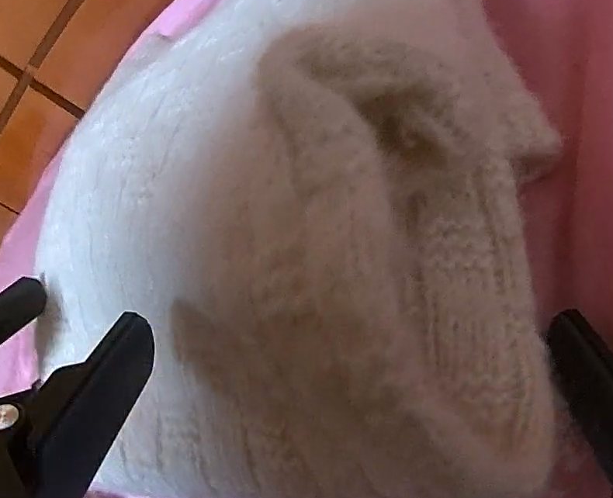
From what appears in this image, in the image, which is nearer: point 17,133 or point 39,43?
point 39,43

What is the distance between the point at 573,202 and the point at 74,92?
2.559 feet

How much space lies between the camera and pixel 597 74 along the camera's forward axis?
0.110 metres

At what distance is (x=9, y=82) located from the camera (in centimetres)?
66.7

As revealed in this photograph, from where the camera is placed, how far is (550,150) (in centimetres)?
11.1

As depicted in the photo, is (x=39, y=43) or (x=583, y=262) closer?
(x=583, y=262)

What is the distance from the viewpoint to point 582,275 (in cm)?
10.0

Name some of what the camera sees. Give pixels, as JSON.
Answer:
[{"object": "garment", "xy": [286, 209]}]

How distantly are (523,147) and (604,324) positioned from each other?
5.0 centimetres

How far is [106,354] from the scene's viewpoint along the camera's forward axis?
9.9 cm

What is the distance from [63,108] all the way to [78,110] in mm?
29

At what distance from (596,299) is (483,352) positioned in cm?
3.2

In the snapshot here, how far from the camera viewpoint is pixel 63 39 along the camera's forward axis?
604mm

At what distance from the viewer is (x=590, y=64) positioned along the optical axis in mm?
113

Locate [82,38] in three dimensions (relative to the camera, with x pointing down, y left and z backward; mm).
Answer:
(-300, 342, -606)

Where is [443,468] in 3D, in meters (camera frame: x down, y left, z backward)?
(0.045, -0.026, -0.086)

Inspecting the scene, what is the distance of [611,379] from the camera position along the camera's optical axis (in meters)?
0.075
